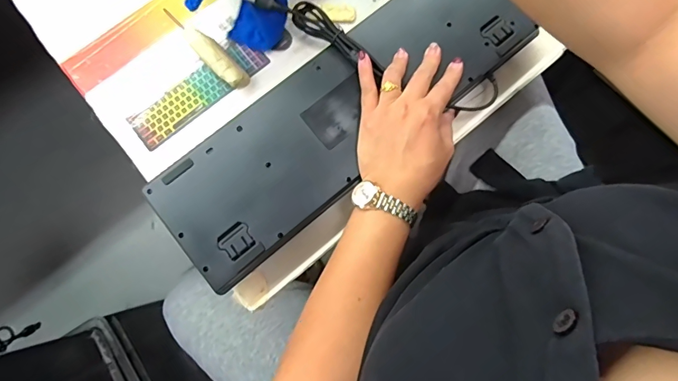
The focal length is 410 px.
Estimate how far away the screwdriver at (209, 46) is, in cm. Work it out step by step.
Edges: (165, 8), (244, 87)
Real span parallel to the image plane: about 12.4 cm
Span in pixels = sqrt((244 - 165)^2 + (87 - 8)^2) = 112 px
Distance = focal length * real span / span in pixels = 410 * 12.4 / 112 = 45.4 cm
